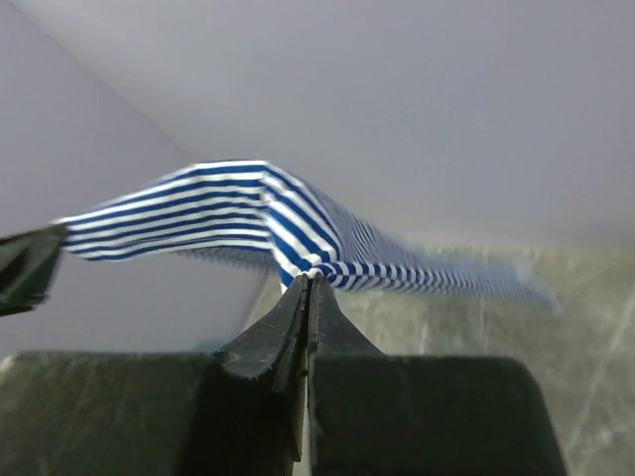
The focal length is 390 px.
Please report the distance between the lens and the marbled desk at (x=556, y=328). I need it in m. 0.574 meters
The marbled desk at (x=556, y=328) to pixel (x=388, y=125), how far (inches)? 15.3 inches
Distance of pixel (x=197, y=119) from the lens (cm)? 74.6 centimeters
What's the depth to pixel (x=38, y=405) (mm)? 31 millimeters
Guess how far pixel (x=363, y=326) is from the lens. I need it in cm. 77.4 centimeters
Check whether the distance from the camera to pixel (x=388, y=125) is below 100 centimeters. yep
